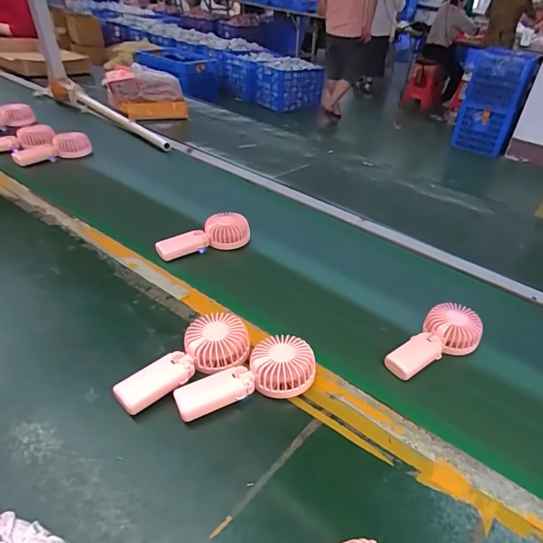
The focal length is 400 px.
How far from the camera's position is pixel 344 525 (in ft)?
1.246

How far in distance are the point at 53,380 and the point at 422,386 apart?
49.9cm

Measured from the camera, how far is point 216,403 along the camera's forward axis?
491 millimetres

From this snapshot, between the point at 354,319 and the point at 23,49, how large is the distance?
5.887 feet

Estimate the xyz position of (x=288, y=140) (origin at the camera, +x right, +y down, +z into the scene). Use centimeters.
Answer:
(6.4, -42.0, 134.6)

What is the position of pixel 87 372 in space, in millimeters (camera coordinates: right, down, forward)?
(-242, 137, 552)

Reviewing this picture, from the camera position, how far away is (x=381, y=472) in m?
0.432

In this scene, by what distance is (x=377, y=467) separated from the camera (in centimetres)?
43.8

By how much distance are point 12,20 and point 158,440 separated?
2.163 meters

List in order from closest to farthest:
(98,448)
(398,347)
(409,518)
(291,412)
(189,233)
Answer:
(409,518)
(98,448)
(291,412)
(398,347)
(189,233)

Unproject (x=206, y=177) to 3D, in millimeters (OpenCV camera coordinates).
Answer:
(-162, -241, 1092)

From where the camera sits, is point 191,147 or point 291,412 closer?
point 291,412

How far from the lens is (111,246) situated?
79.2 centimetres

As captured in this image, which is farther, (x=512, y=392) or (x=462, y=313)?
(x=462, y=313)

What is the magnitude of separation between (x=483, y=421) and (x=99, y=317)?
0.579 m

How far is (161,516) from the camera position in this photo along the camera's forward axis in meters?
0.399

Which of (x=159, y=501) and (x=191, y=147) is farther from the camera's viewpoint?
(x=191, y=147)

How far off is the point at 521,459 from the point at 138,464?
46.8cm

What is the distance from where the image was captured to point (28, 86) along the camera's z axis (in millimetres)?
1513

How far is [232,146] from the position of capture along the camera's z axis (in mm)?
1271

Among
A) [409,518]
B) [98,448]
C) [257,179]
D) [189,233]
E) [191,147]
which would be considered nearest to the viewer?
[409,518]

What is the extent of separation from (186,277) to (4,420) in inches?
13.76

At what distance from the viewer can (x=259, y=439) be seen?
0.471 m
